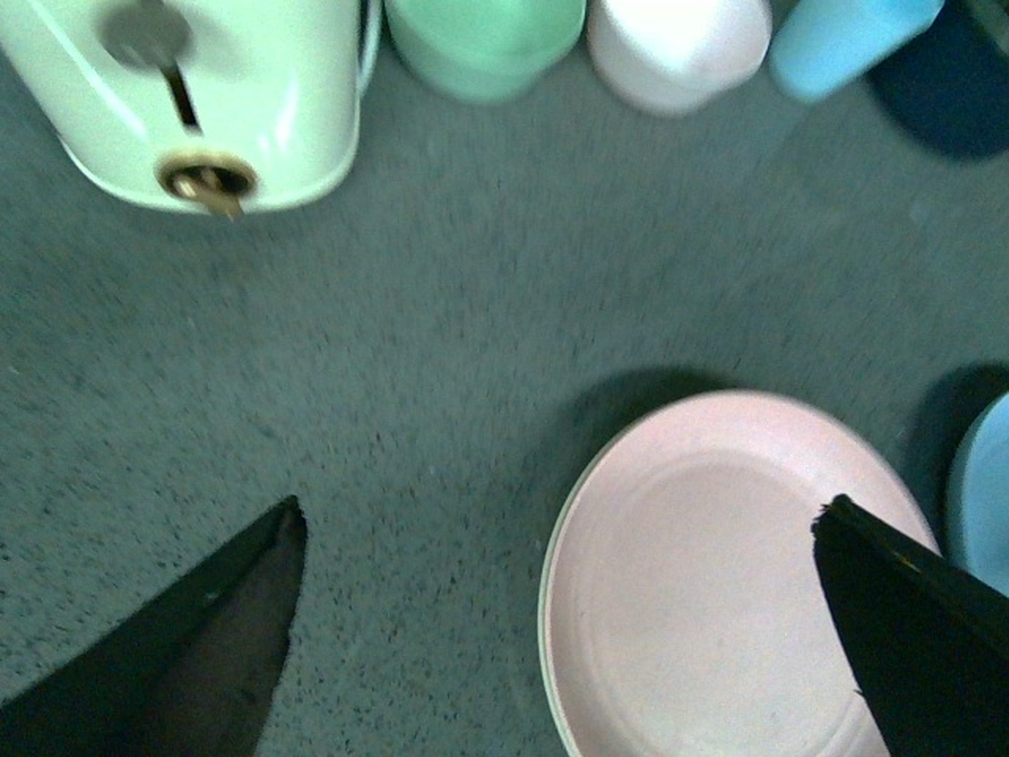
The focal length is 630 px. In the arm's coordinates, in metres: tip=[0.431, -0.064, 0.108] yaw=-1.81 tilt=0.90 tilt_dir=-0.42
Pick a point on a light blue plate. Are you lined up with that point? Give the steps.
Light blue plate: pixel (979, 477)
Going straight down, the gripper lands at: (413, 585)
Offset right in the picture ≈ 0.346 m
Offset up in the picture ≈ 0.073 m
Picture right, in the arm's axes = (cos(yaw), sin(yaw)) = (cos(-1.81), sin(-1.81)) = (-0.237, -0.972)
Picture up, in the arm's axes = (-sin(yaw), cos(yaw)) = (0.972, -0.237)
Move = offset right × picture right + offset up × picture up = 0.346 × (-0.237, -0.972) + 0.073 × (0.972, -0.237) = (-0.011, -0.354) m
New position = tip + move = (0.431, -0.064) + (-0.011, -0.354) = (0.420, -0.418) m
Length of the move = √((-0.011)² + (-0.354)²) = 0.354 m
Lined up (within 0.02 m)? 0.354 ≥ 0.02, so no
